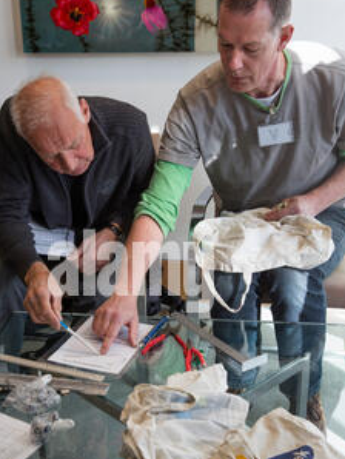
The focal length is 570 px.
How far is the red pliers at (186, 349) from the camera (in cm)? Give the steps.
Edges: (146, 343), (206, 364)
Real span parallel to the image plane ≈ 15.8 cm
Span in pixels = √((206 - 146)² + (364 - 343)²) = 64 px
Distance from the camera = focal length × real span / span in pixels = 570 × 15.8 / 64 = 140.7 cm
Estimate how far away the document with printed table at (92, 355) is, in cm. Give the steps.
Edges: (47, 360), (152, 325)
Real span parallel to the image plane ≈ 26.6 cm
Span in pixels = √((152 - 47)² + (360 - 325)²) = 111 px
Distance from the camera = focal length × real span / span in pixels = 570 × 26.6 / 111 = 136.6 cm
